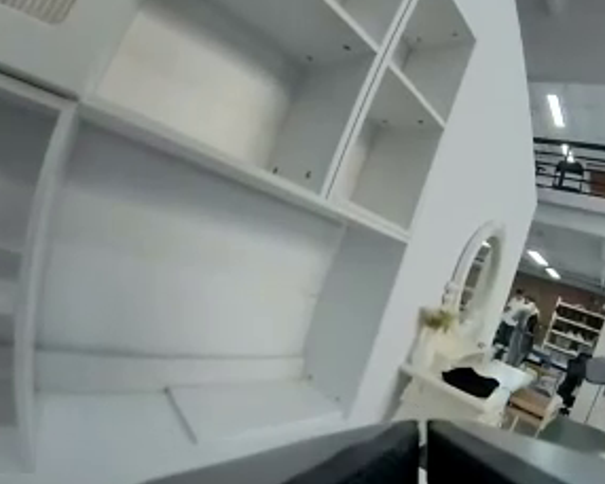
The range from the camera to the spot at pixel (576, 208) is 3.08 m.
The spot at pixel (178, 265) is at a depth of 0.72 m.
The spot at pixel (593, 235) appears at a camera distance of 2.93 m.
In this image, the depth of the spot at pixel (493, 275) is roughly 1.71 m.
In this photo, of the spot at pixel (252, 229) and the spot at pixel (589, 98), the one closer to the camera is the spot at pixel (252, 229).
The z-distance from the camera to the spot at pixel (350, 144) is 0.60 m.
